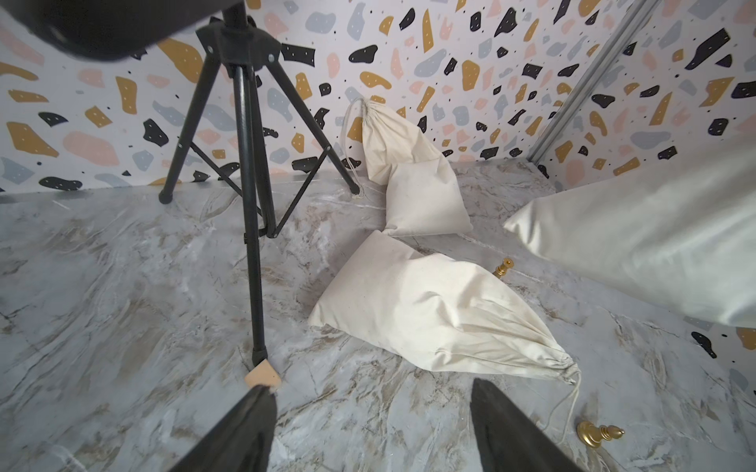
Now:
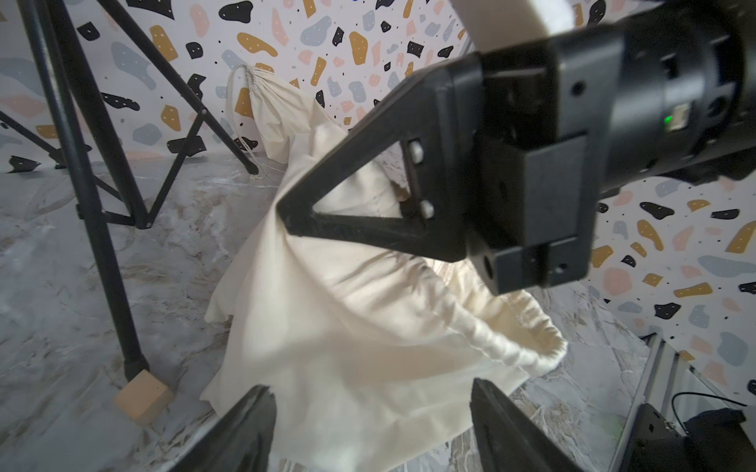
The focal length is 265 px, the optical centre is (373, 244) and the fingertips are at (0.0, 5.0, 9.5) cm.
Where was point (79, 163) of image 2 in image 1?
[250, 192]
